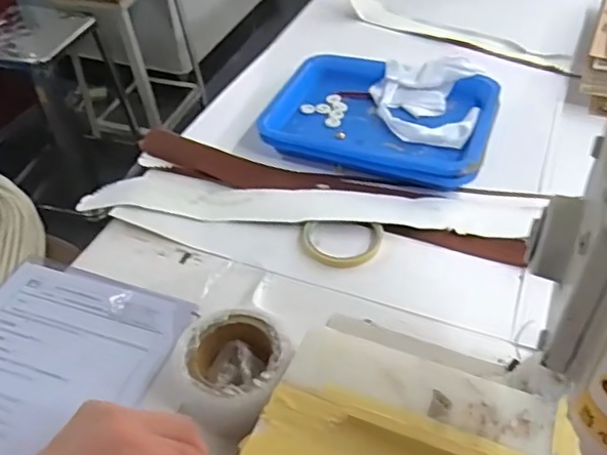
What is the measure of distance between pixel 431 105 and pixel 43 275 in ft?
1.721

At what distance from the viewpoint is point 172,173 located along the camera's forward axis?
73.6 cm

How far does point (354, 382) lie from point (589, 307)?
24.1 cm

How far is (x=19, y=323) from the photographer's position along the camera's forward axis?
1.960ft

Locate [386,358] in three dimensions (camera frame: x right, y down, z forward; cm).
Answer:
(6.6, 10.5, 47.9)

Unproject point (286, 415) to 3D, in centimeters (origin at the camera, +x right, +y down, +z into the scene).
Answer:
(-1.3, 14.3, 45.2)

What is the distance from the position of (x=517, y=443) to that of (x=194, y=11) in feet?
5.828

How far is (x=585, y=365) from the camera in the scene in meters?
0.273

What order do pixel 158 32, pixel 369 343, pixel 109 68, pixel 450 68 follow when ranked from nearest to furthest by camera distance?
pixel 369 343 < pixel 450 68 < pixel 109 68 < pixel 158 32

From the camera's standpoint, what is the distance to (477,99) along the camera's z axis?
2.583ft

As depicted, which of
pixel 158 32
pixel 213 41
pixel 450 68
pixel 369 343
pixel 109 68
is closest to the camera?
pixel 369 343

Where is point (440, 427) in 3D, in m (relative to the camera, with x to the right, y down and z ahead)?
(0.102, 0.149, 0.442)

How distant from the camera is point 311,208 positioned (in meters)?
0.689

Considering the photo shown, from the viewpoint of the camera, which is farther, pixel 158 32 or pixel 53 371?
pixel 158 32

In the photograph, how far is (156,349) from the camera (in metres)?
0.567

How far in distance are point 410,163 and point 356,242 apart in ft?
0.445

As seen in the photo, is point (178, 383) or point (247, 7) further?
point (247, 7)

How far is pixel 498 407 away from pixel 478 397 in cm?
1.6

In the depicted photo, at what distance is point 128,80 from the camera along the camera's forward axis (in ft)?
5.668

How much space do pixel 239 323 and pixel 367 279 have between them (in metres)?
0.159

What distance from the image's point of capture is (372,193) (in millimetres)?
699

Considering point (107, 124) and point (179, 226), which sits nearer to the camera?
point (179, 226)

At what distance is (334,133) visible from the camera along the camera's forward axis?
30.60 inches
